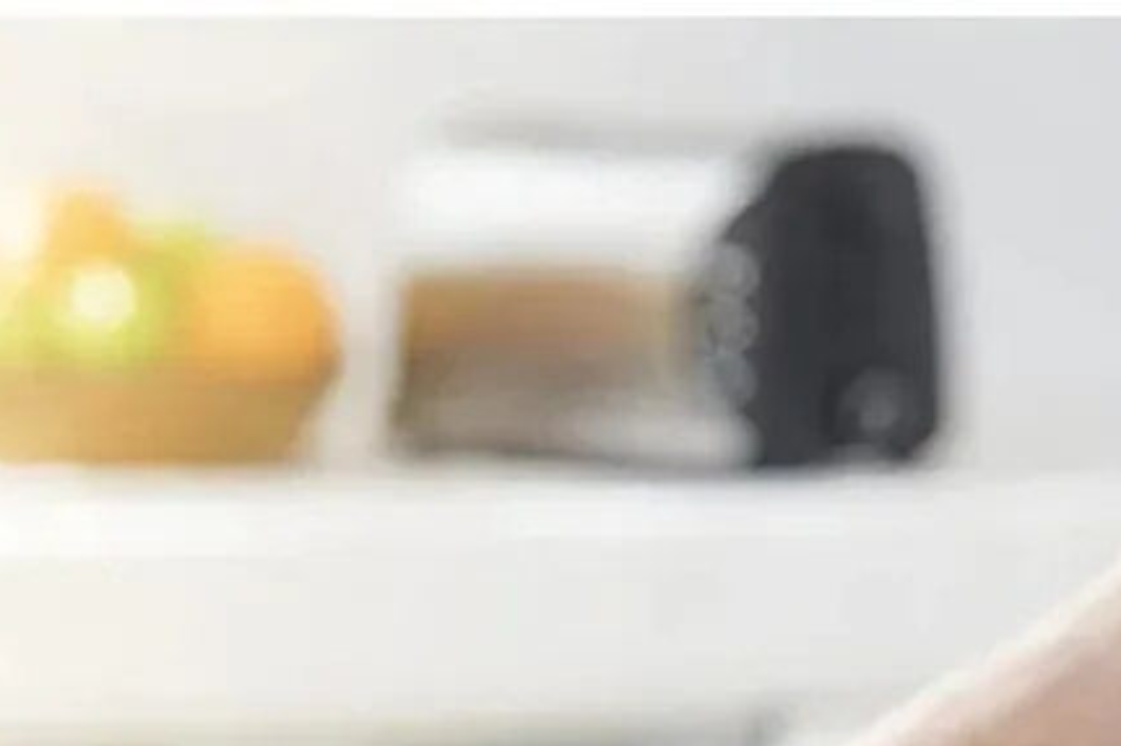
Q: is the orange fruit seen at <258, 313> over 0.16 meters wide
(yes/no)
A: no
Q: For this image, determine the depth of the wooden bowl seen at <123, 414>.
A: ~2.77 meters
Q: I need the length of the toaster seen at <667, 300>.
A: ~0.25 meters
